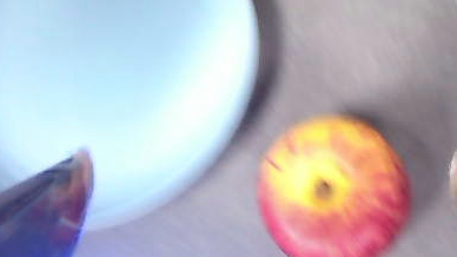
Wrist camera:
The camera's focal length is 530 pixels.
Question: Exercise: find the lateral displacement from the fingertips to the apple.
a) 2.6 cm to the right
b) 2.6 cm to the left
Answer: a

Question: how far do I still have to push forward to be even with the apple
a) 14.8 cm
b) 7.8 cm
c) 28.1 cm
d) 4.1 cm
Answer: b

